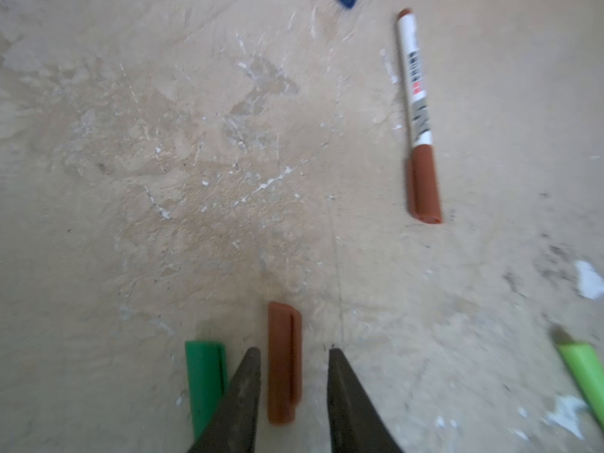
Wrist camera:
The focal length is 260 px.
Quick check: width of the brown cap at column 283, row 318? Reply in plain English.
I'd say 1.4 cm.
